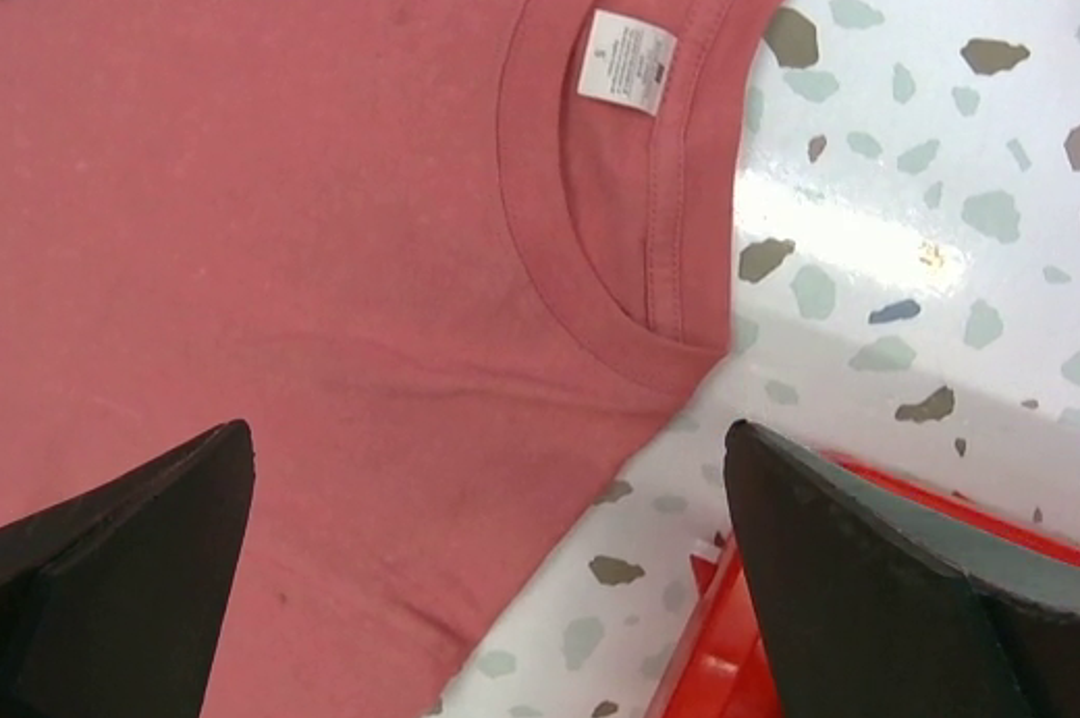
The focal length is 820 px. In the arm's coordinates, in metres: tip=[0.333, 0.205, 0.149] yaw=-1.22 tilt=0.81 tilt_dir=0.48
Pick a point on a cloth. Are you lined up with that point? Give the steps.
Cloth: at (202, 127)
Where the gripper would land if it went straight down: (544, 367)
Error right in the picture ~ -0.121 m
Error up in the picture ~ 0.085 m
Picture right, in the arm's axes = (cos(yaw), sin(yaw)) = (cos(-1.22), sin(-1.22)) = (0.344, -0.939)
Picture up, in the arm's axes = (-sin(yaw), cos(yaw)) = (0.939, 0.344)
Move = error right * picture right + error up * picture up = -0.121 * (0.344, -0.939) + 0.085 * (0.939, 0.344) = (0.038, 0.143) m
Target = tip + move = (0.333, 0.205) + (0.038, 0.143) = (0.371, 0.348) m
Distance to move = sqrt(0.038**2 + 0.143**2) = 0.148 m
Lined up (within 0.02 m)? 0.148 >= 0.02, so no
